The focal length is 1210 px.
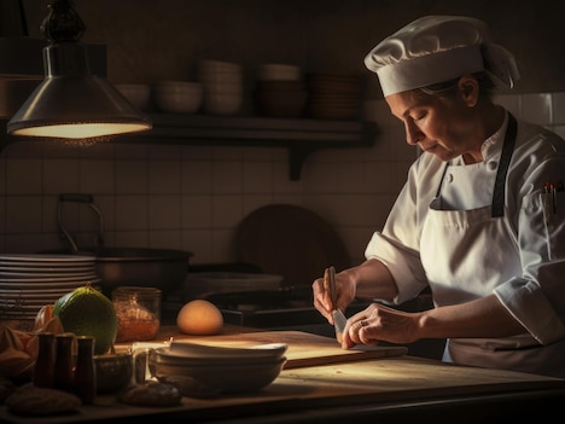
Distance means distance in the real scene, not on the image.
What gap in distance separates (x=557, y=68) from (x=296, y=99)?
1.16m

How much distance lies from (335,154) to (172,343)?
3.38 metres

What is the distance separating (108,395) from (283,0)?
3704 millimetres

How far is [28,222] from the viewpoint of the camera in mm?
4964

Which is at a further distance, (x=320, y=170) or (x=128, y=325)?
(x=320, y=170)

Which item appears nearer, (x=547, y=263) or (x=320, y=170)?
(x=547, y=263)

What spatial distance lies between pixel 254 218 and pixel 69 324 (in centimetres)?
295

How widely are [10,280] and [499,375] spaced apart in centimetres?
188

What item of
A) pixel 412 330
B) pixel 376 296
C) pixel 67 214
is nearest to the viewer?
pixel 412 330

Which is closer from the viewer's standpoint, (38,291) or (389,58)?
(389,58)

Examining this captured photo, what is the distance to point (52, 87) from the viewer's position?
2.69 metres

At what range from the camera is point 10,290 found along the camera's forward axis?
392 cm

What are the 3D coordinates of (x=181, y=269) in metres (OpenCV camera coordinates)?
(-0.38, 0.22, 4.49)

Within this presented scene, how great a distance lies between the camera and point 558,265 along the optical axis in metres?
2.97

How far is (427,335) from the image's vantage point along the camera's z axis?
117 inches

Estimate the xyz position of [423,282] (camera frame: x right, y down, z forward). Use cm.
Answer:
(42, 21, 364)

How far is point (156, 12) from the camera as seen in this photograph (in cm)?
534

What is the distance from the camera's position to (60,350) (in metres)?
2.29

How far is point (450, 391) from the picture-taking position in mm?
2468

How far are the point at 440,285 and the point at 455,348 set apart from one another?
0.18 m

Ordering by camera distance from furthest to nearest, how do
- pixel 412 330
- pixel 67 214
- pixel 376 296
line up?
pixel 67 214 > pixel 376 296 > pixel 412 330

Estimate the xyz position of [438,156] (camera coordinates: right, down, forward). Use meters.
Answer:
(0.43, -0.15, 3.33)

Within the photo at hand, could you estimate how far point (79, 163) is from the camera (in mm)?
5123
